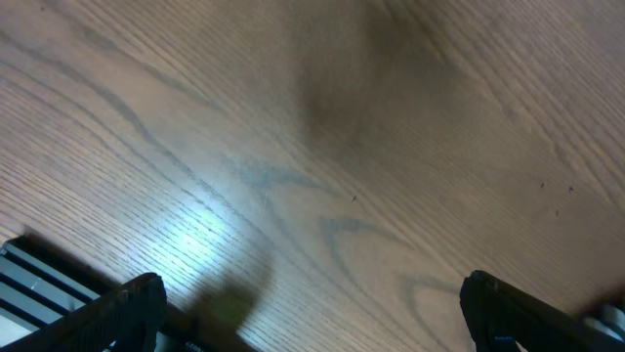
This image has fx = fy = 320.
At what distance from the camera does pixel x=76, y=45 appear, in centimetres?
29.6 centimetres.
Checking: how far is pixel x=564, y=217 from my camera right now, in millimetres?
372 millimetres.
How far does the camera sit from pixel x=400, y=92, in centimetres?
33.7 centimetres.
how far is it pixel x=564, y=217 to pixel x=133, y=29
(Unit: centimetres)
51.2 centimetres.
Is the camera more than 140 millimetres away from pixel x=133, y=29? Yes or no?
Yes.
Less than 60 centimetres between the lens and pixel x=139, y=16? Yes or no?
Yes.
